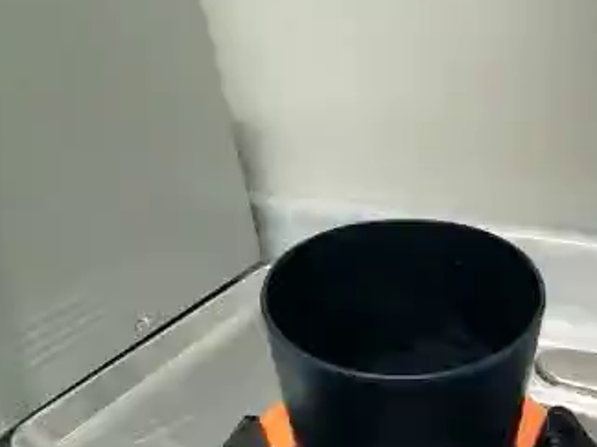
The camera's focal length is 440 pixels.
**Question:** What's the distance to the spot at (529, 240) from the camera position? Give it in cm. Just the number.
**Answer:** 41

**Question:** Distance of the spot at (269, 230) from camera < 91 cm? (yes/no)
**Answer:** yes

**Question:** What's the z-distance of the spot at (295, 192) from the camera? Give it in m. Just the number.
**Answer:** 0.60

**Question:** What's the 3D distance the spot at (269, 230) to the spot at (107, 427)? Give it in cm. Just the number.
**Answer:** 30

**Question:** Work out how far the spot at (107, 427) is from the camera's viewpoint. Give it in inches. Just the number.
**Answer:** 15

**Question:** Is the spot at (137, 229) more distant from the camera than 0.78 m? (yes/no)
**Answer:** no

